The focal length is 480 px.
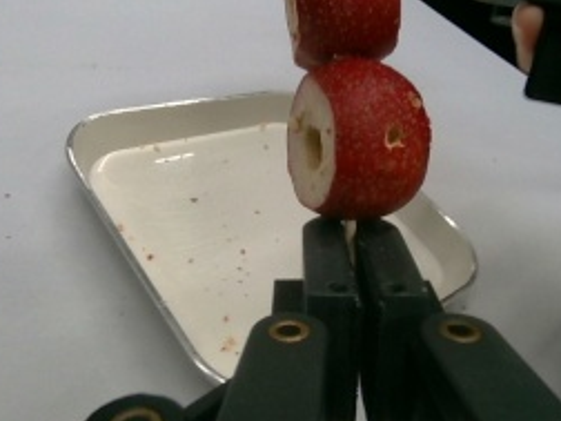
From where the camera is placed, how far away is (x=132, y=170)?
0.222m

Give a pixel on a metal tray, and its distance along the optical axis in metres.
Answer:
(159,136), 0.240 metres

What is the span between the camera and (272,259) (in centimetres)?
20.8

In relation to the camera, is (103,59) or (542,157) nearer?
(103,59)

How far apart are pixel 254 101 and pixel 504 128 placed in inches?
8.98

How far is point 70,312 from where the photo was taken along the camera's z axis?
167mm

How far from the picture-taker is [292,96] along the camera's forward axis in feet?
0.932

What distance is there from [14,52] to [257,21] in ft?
0.614

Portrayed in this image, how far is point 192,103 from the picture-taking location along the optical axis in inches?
9.63

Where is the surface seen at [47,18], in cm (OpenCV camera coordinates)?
(-14.0, -11.5, 29.8)

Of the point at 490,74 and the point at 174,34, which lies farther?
the point at 490,74

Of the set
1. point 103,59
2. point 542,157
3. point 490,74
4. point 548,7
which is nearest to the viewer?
point 548,7

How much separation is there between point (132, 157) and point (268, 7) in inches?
9.71

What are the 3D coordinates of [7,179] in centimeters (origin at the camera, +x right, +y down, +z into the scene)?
(-11.1, -1.3, 20.1)

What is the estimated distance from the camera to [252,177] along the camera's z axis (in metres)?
0.243

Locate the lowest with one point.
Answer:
(361, 136)

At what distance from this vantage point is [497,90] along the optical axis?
1.463ft

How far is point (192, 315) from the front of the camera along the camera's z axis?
0.580 feet

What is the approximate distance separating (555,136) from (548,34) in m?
0.274
